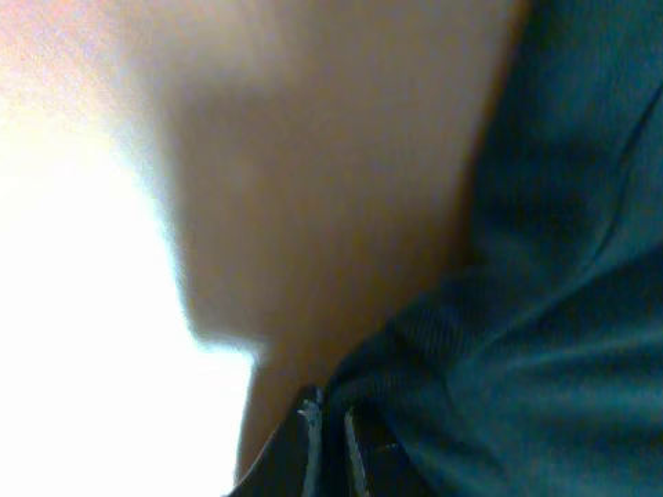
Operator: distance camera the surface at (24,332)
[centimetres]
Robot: Approximately 11.3 centimetres
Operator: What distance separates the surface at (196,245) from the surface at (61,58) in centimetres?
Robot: Approximately 5.0 centimetres
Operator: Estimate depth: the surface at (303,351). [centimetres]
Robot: Approximately 12.1 centimetres
